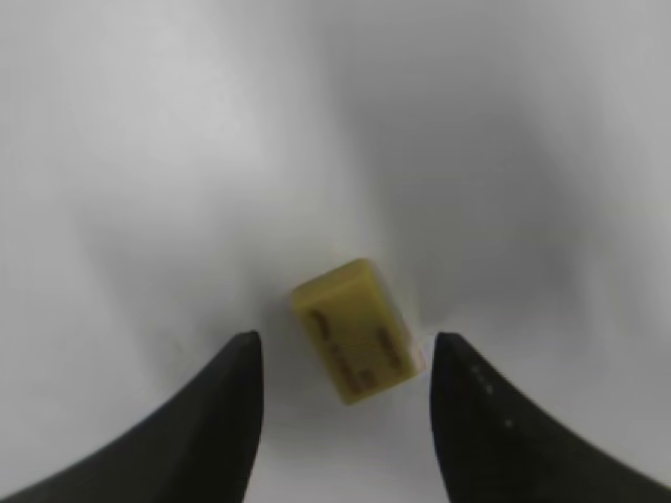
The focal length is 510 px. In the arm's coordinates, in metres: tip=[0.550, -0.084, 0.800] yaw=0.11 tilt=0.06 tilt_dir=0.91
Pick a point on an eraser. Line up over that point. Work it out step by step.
Eraser: pixel (352, 324)
Where the gripper would land: (344, 356)
Offset right in the picture ≈ 0.002 m
Offset up in the picture ≈ 0.009 m
Picture right, in the arm's axes = (cos(yaw), sin(yaw)) = (cos(0.11), sin(0.11)) = (0.994, 0.110)
Picture up, in the arm's axes = (-sin(yaw), cos(yaw)) = (-0.110, 0.994)
Move = offset right × picture right + offset up × picture up = 0.002 × (0.994, 0.110) + 0.009 × (-0.110, 0.994) = (0.001, 0.009) m
Goal = tip + move = (0.550, -0.084) + (0.001, 0.009) = (0.551, -0.075) m
Length of the move = √(0.001² + 0.009²) = 0.009 m
Lined up to begin with (within 0.02 m)? 0.009 < 0.02, so yes
